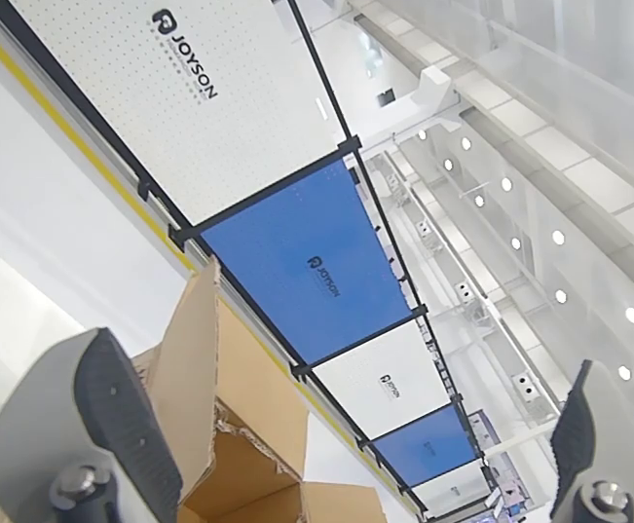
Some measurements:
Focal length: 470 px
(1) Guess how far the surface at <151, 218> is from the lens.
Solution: Roughly 2.62 m.
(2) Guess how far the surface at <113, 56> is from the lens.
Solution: Roughly 2.25 m.
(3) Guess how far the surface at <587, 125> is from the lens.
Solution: Roughly 6.44 m.
